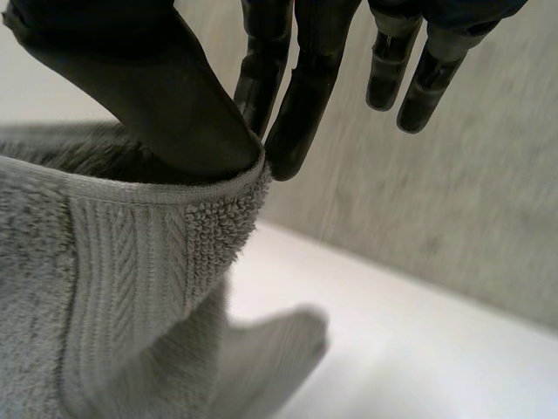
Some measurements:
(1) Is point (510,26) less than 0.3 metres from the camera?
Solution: no
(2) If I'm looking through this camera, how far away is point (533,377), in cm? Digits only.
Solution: 37.4
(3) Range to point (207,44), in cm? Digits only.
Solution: 85.6
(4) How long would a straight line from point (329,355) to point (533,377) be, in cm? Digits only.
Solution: 24.1
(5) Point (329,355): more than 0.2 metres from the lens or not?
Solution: yes
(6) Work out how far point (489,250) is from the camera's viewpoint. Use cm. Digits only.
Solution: 55.2
